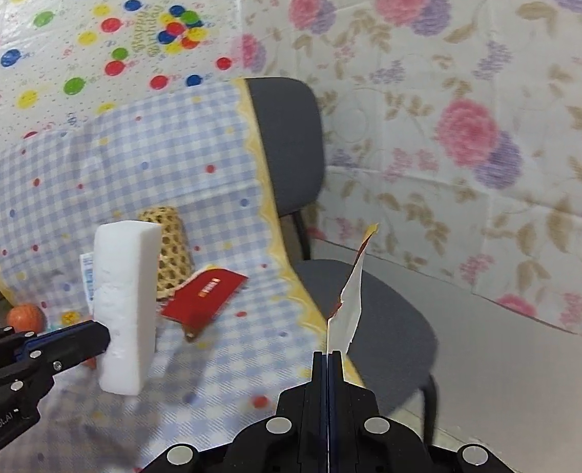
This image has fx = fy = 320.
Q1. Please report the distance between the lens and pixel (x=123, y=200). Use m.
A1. 0.501 meters.

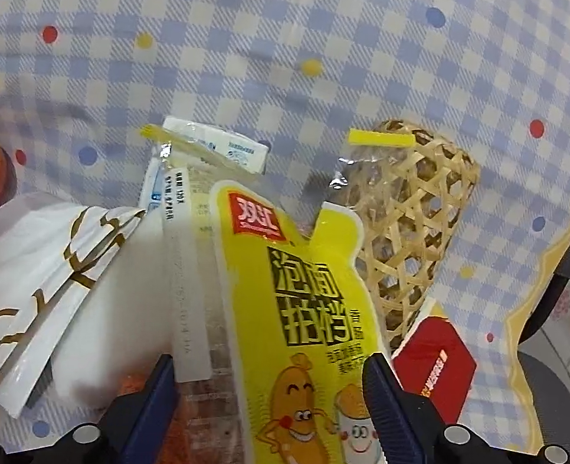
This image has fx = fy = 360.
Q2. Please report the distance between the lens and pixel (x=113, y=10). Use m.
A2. 0.179 meters.

